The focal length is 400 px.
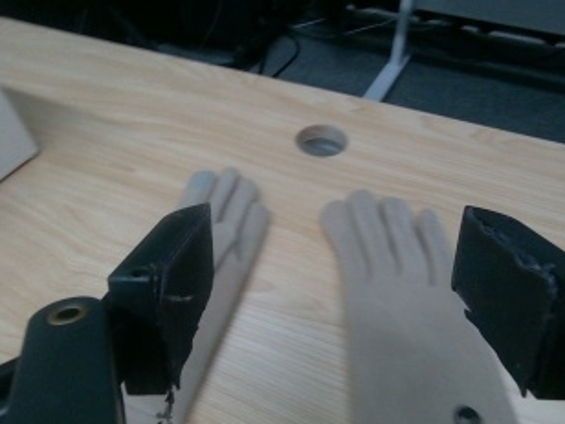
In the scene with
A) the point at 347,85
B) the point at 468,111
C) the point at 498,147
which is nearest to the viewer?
the point at 498,147

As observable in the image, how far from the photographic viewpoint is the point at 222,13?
1.509 meters

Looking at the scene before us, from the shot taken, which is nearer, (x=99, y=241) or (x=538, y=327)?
(x=538, y=327)

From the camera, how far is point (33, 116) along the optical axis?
41.6 centimetres

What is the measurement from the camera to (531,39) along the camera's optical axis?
5.764 ft

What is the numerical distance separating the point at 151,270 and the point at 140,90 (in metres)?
0.425

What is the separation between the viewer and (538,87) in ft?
5.040

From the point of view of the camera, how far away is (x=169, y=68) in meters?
0.477

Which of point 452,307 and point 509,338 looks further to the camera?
point 452,307

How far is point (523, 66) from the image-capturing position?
5.388ft

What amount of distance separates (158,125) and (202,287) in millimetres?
344

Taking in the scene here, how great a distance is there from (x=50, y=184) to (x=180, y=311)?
0.328 metres

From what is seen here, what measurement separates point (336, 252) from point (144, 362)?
0.759 feet

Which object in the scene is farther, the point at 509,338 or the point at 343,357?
the point at 343,357

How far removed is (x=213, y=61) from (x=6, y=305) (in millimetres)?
1517

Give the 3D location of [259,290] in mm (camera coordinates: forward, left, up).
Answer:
(274, 15, -54)

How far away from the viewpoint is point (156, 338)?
2.77 inches

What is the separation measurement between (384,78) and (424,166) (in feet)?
4.377

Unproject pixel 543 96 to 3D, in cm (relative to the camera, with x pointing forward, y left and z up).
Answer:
(149.7, -100.7, 44.5)

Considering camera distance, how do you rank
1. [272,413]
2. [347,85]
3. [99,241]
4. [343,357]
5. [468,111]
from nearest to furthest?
1. [272,413]
2. [343,357]
3. [99,241]
4. [468,111]
5. [347,85]

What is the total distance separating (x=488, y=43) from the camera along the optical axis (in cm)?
178.1

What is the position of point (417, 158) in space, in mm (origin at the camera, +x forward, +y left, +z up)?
(362, -124, 49)

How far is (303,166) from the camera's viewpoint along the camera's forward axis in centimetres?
35.9
